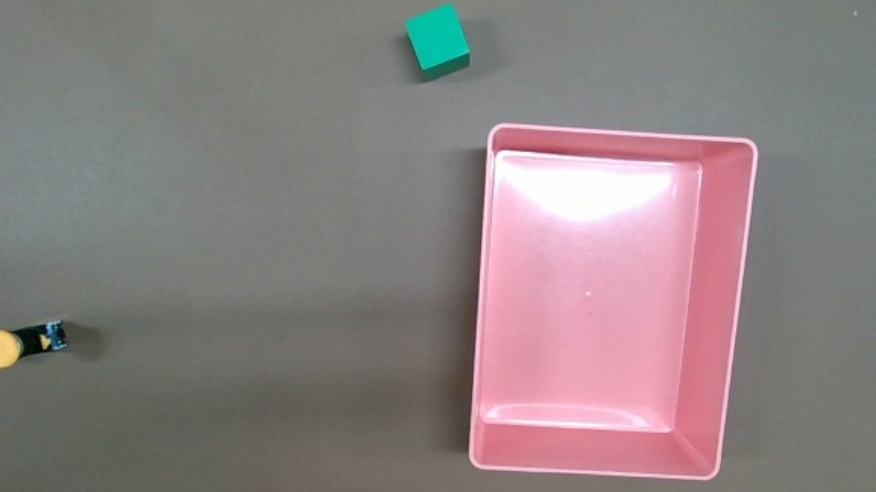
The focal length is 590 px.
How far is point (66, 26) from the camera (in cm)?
60.7
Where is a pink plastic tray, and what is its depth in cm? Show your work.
Location: (614, 246)
Edge pixels: (480, 295), (736, 311)
Size in the image = √((736 − 480)² + (311 − 295)²) = 256 px
True size ≈ 25.5 cm
Depth = focal length × true size ÷ size in the image = 590 × 25.5 ÷ 256 = 58.8 cm
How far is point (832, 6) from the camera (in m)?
0.597
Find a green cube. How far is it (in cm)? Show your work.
Location: (439, 41)
Edge pixels: (414, 51), (464, 32)
Size in the image = √((464 − 414)² + (51 − 32)²) = 53 px
True size ≈ 5.1 cm
Depth = focal length × true size ÷ size in the image = 590 × 5.1 ÷ 53 = 56.8 cm
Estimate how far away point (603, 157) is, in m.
0.618
